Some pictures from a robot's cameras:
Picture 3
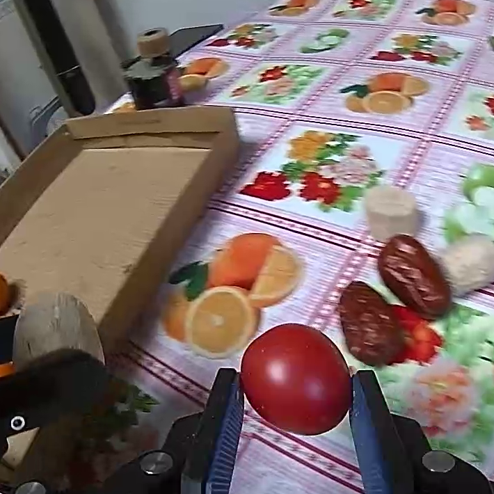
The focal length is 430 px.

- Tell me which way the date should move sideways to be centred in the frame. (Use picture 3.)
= left
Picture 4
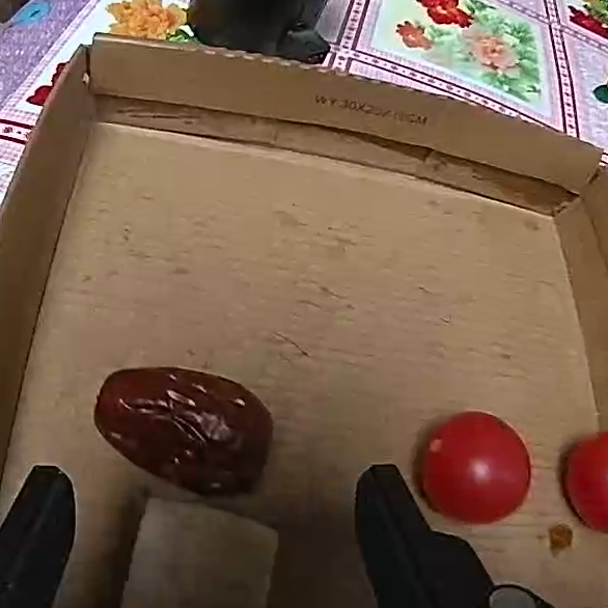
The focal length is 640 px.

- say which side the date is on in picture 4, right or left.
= left
